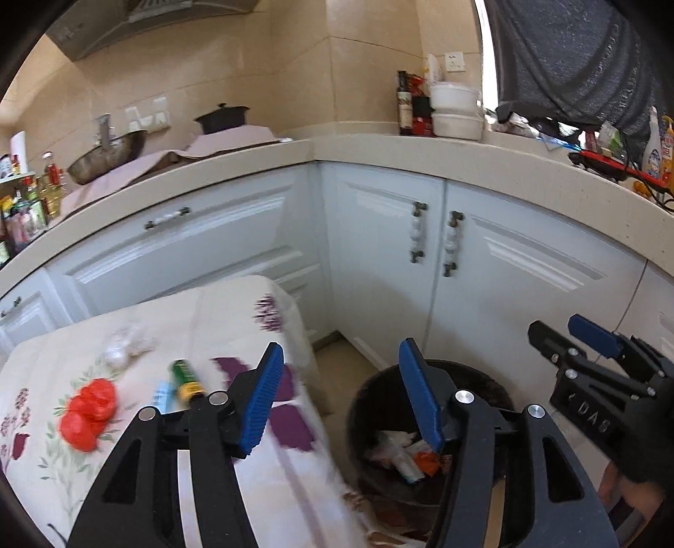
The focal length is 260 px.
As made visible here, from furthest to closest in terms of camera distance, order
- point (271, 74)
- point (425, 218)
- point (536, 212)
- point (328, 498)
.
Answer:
point (271, 74), point (425, 218), point (536, 212), point (328, 498)

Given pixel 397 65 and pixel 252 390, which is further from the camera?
pixel 397 65

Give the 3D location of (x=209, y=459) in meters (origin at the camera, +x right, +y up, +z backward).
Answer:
(-0.034, -0.045, -0.048)

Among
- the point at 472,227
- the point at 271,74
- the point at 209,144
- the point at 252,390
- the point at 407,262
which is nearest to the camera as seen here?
the point at 252,390

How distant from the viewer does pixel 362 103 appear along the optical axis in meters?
0.687

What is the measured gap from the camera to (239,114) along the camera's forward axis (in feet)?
2.191

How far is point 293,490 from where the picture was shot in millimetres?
128

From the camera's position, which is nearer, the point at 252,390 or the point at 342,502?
the point at 252,390

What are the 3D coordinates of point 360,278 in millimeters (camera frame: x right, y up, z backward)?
(52, 12, -699)

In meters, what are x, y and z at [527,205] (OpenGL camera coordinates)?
(0.248, 0.103, -0.266)

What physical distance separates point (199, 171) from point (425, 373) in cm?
58.5

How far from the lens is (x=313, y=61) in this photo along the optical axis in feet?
2.033

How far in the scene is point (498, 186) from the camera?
27.4 cm

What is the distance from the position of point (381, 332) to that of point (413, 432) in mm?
326

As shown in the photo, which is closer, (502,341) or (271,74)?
(502,341)

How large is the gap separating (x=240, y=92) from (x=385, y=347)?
1.160 metres

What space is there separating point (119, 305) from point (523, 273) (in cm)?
84.5

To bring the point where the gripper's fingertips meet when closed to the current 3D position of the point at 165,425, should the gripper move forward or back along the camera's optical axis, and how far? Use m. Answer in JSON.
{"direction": "back", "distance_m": 0.068}

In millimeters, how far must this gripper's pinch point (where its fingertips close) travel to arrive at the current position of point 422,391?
55

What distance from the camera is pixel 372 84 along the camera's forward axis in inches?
26.28

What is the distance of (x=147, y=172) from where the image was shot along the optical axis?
43.8cm

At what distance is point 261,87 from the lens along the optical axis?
0.869m

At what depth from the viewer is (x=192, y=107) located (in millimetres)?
748

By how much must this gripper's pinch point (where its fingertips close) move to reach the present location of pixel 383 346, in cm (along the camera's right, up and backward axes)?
(12.4, -15.1, -60.5)

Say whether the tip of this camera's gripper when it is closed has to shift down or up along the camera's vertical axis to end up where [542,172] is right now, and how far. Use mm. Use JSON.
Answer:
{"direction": "up", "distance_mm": 162}

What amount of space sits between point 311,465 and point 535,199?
0.353 metres

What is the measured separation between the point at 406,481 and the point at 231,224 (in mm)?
663
